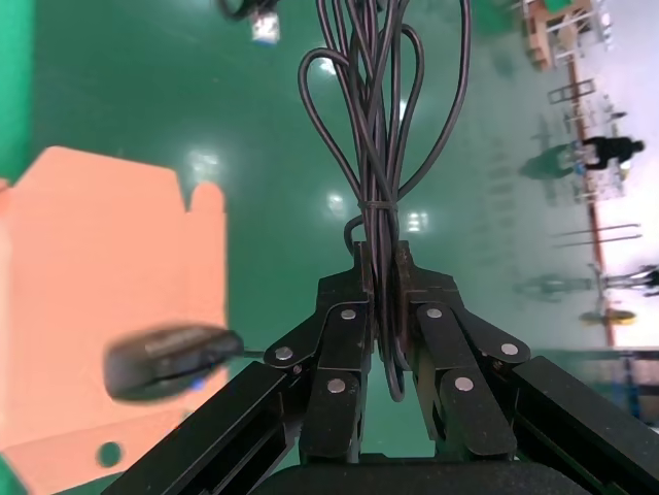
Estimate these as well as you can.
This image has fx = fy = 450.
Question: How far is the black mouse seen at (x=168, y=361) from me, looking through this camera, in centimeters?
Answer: 54.2

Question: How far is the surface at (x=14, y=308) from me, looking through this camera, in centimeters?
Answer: 43.3

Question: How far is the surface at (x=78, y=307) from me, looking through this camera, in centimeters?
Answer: 47.6

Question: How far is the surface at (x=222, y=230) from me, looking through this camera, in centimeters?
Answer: 63.4

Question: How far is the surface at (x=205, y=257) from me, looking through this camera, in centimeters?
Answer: 60.4

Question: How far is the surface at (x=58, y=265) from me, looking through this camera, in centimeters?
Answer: 46.4

